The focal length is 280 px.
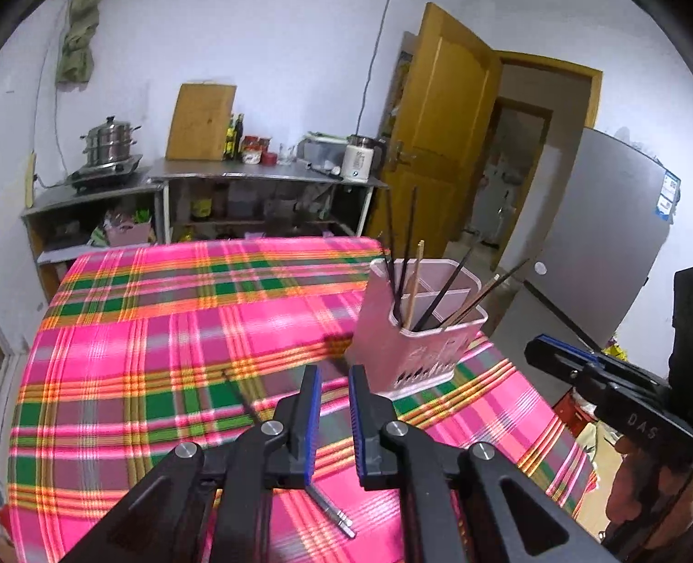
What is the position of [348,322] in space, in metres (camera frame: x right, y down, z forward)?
(0.003, 0.063, 0.438)

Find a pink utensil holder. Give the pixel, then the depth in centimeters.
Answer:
(415, 347), 28.2 centimeters

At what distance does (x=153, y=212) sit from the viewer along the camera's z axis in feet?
3.271

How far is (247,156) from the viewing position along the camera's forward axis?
1.323 m

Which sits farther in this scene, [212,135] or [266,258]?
[212,135]

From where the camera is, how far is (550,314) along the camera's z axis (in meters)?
0.961

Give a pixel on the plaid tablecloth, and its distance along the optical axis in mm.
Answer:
(158, 324), 329 mm

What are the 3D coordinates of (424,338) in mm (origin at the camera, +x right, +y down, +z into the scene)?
(81, 58, 279)

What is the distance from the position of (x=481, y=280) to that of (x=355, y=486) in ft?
8.980

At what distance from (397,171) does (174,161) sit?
4.093 feet

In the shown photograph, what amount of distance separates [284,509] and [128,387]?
0.220 meters

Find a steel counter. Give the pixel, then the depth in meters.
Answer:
(268, 173), 1.200 meters

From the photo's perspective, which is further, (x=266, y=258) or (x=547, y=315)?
(x=547, y=315)

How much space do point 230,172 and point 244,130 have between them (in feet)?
1.511

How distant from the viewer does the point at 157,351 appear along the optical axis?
0.954 feet

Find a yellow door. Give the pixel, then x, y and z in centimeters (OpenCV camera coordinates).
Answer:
(437, 131), at (57.7, -94.9, 153.1)

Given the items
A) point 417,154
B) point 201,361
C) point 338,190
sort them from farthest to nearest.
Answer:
point 338,190
point 417,154
point 201,361

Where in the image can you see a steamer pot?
[110, 140]

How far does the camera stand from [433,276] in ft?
1.241

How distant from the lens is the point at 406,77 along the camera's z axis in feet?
4.317

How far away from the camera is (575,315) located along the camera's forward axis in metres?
0.856

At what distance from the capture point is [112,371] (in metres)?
0.240

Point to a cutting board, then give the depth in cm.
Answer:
[199, 122], 116.8 cm
